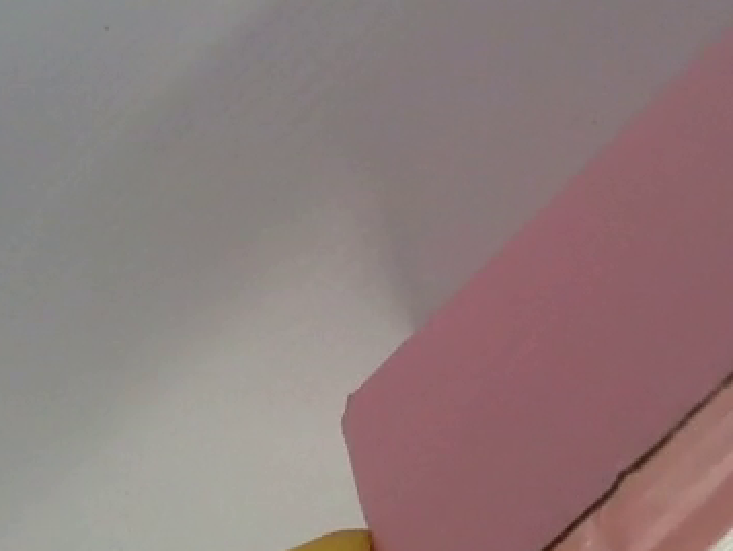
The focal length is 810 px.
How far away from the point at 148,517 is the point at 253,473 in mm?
31

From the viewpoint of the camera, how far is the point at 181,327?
21.0cm

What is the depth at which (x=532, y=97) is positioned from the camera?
19.4 centimetres

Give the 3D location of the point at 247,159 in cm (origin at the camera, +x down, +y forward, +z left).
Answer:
(-2.9, 20.4, 3.0)

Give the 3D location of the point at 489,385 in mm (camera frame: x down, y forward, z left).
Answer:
(13, 95, -15)

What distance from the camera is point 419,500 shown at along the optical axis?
9.0 centimetres

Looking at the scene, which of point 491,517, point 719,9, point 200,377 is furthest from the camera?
point 200,377

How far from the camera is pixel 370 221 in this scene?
0.202 metres

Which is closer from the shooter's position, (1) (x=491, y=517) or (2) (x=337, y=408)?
(1) (x=491, y=517)

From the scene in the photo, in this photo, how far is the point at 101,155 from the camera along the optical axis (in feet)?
0.682

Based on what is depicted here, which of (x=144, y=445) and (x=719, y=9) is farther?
(x=144, y=445)

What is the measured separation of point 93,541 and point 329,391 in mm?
76

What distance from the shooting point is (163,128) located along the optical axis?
20.5 cm

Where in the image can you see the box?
[729, 253]

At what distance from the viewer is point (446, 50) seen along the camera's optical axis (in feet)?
0.642

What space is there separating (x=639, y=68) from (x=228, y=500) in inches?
5.92

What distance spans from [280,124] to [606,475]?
0.144m

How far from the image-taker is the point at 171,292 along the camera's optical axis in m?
0.209
